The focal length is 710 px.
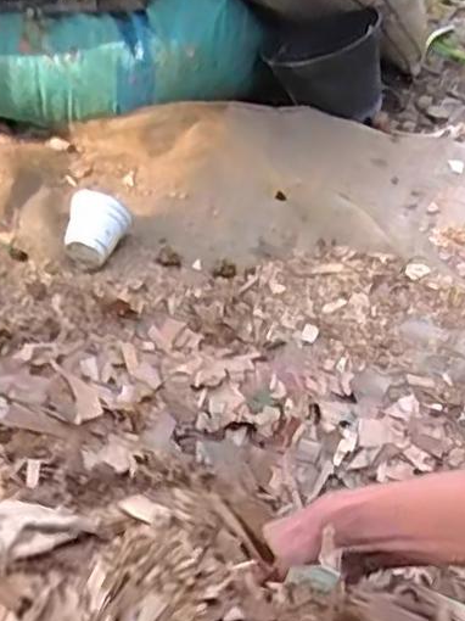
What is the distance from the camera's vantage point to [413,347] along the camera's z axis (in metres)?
0.81

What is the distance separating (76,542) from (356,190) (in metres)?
0.69

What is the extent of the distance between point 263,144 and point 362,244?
0.21 meters

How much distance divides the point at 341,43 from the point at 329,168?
0.21 m

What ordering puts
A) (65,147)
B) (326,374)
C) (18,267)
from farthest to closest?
(65,147) → (18,267) → (326,374)

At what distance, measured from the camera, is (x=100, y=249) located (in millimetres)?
903

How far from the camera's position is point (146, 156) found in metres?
1.08

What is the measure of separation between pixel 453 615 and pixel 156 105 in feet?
2.68

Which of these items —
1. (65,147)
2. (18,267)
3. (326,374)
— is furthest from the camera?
(65,147)

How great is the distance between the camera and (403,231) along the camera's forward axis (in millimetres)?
945

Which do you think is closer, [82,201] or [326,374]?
[326,374]

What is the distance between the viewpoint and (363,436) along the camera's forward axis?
73.1cm

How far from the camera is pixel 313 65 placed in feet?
3.29

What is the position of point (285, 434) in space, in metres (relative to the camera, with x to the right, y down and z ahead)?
(0.058, 0.130, 0.733)

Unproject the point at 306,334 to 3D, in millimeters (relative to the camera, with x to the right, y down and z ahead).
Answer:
(90, 29, 838)

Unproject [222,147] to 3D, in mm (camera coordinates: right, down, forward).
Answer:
(-9, -226, 1018)

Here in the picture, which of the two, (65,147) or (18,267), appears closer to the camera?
(18,267)

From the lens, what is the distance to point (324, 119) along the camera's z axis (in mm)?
1051

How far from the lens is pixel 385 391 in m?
0.78

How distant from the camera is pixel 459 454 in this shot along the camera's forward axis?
0.72 metres

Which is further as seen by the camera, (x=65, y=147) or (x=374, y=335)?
(x=65, y=147)

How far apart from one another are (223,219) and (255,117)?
17.0 centimetres

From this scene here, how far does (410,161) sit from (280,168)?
20.5 cm
